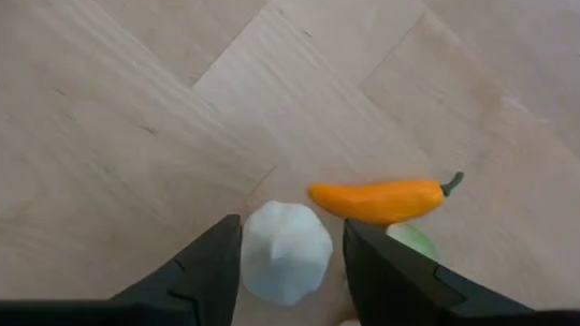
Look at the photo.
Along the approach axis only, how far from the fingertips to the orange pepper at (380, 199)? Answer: 29 millimetres
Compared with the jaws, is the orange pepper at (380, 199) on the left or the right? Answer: right
